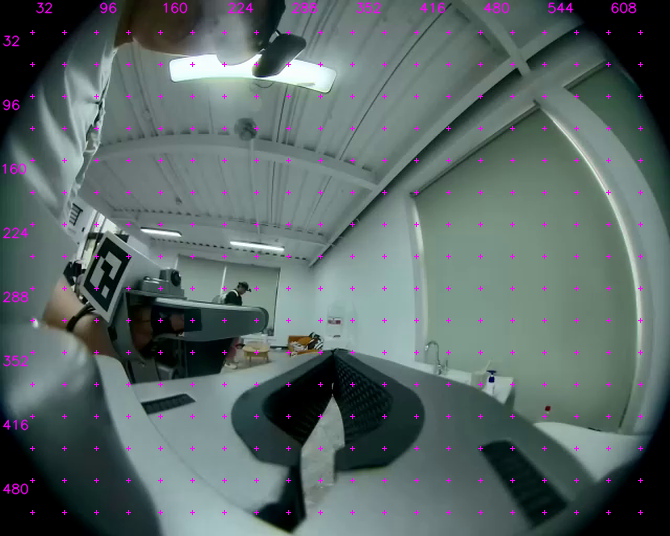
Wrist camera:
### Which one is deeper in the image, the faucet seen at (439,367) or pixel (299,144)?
Pixel (299,144).

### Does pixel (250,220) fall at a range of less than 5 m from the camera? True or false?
True.

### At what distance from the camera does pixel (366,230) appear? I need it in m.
~2.38 m.

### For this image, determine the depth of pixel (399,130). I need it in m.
~1.26 m.

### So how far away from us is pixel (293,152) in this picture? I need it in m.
~1.48 m.

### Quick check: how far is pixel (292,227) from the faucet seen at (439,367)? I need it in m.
~3.38 m.

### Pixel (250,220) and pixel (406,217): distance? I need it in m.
~2.98 m.

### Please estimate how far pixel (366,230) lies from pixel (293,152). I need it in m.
~1.48 m.

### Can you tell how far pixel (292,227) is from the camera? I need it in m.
~3.33 m.

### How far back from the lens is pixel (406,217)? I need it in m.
~1.59 m.

